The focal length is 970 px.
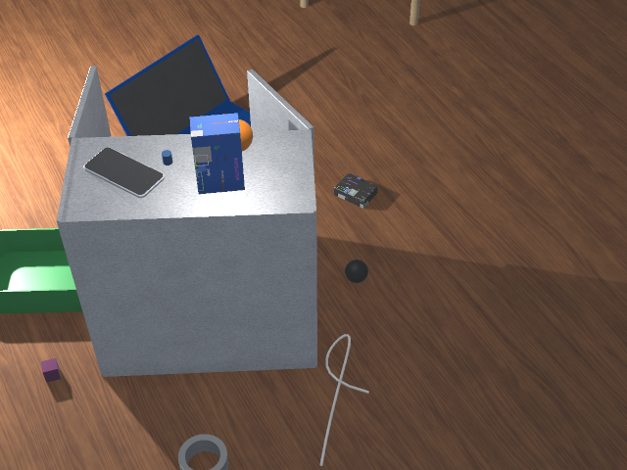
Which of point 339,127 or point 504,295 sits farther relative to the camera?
point 339,127

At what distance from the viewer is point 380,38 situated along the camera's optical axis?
3178 mm

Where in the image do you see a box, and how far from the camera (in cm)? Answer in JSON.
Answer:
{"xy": [356, 190], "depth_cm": 265.8}

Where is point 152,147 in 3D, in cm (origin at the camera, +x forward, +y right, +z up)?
(204.0, -33.8, 18.4)

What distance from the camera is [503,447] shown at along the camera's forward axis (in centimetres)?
214.5

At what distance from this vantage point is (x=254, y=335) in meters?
2.190

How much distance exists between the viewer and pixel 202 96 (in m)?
2.881

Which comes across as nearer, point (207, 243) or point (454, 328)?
point (207, 243)

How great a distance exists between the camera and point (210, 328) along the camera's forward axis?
2.164 meters

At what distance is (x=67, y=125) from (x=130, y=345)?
95.8cm

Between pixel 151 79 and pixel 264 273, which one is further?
pixel 151 79

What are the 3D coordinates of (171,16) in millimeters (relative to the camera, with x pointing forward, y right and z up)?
(3272, -476, 737)

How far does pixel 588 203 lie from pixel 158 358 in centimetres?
124.3

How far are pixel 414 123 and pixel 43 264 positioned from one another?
1.142m

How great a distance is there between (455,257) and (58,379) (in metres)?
1.037

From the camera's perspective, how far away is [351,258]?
8.287 feet

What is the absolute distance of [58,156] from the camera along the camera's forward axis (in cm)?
280.2

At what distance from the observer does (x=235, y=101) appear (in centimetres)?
296.5
